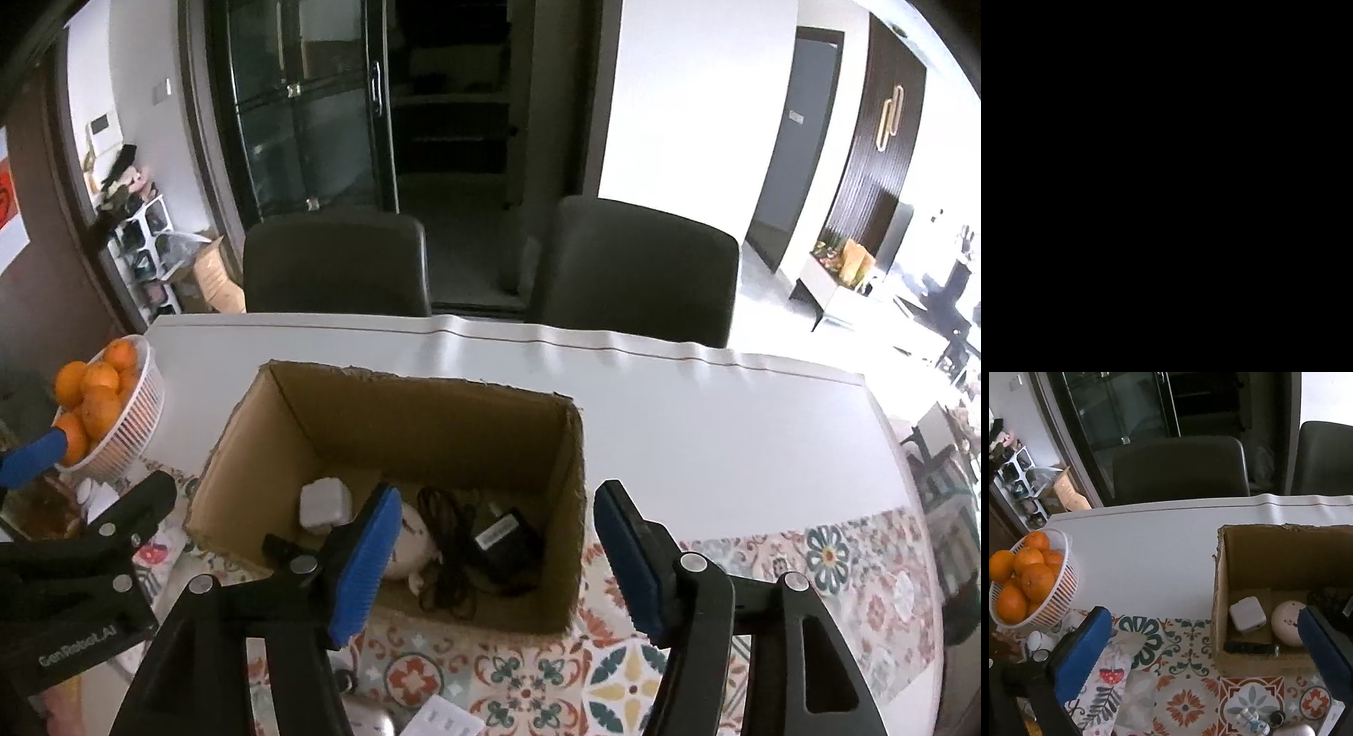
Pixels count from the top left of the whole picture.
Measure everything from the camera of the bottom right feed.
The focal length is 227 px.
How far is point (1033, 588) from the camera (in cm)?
29.9
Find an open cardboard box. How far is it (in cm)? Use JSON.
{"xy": [1296, 548], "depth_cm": 26.9}
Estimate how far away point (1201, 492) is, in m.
0.566
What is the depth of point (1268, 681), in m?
0.269
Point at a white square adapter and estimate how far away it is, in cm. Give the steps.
Location: (1247, 613)
Endpoints: (1232, 622), (1262, 608)
Apparent size = √((1262 - 1232)² + (622 - 608)²) = 33 px
Actual size ≈ 4.6 cm
Depth = focal length × actual size / apparent size = 227 × 4.6 / 33 = 31.6 cm
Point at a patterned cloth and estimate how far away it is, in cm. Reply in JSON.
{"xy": [1185, 703], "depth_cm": 26.4}
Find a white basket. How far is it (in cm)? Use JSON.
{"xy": [1056, 611], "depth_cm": 34.7}
